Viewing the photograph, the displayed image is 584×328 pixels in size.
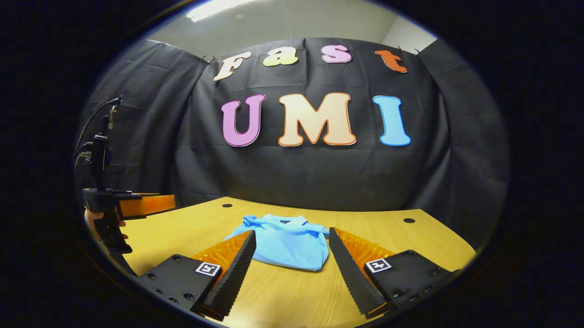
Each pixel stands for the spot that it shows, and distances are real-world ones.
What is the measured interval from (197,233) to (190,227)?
0.065m

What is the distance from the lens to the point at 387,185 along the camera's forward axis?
561 millimetres

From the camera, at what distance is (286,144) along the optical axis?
66.7cm

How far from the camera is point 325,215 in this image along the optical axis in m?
0.589

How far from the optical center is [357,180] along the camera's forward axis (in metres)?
0.599

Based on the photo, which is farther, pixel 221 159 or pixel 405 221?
pixel 221 159

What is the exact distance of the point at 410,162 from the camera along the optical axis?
0.522 metres

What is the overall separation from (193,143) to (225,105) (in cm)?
34.0

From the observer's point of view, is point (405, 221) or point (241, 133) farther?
point (241, 133)

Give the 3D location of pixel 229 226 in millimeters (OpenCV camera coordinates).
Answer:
(-228, 240, 450)

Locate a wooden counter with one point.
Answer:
(292, 291)

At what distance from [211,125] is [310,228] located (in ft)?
2.649

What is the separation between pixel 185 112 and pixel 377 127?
118.4 cm

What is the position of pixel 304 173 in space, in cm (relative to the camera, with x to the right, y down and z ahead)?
(5.4, 2.7, 66.0)

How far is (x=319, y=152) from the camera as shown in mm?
636

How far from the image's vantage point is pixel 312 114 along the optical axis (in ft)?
2.116

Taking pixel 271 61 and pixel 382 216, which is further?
pixel 271 61

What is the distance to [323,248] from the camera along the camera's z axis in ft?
1.097
